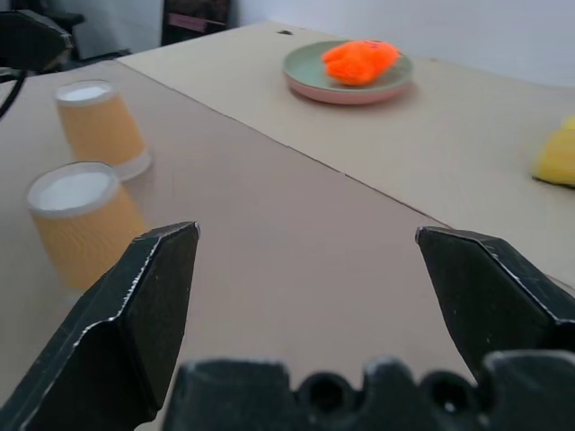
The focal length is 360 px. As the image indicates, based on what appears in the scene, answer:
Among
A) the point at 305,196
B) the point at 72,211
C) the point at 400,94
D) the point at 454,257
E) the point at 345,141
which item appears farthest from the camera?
the point at 400,94

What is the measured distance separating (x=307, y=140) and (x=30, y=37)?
29.9cm

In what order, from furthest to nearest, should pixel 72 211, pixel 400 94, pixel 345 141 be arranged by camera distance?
1. pixel 400 94
2. pixel 345 141
3. pixel 72 211

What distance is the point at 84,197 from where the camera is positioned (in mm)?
219

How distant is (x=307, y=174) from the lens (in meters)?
0.379

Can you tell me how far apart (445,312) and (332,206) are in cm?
24.9

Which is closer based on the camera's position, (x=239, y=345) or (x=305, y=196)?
(x=239, y=345)

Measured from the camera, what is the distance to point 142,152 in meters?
0.390

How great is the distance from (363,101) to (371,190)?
18.3 cm

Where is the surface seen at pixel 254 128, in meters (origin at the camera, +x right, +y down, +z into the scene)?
(-0.037, -0.112, 0.461)

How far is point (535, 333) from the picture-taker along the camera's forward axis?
6.0cm

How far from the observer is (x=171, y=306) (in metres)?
0.076

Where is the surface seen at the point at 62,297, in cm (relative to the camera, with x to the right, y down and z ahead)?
(-16.2, 6.1, 25.8)

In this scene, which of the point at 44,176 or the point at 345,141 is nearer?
the point at 44,176

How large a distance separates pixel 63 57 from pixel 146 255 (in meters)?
0.174

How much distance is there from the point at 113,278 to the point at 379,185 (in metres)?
0.325

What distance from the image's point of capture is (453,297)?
85 millimetres

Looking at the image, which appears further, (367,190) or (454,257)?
(367,190)

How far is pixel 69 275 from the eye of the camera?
0.235 metres

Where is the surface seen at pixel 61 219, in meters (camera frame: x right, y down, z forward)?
(-0.134, 0.003, 0.211)

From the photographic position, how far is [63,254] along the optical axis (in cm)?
22.6

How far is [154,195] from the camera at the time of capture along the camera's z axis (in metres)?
0.355
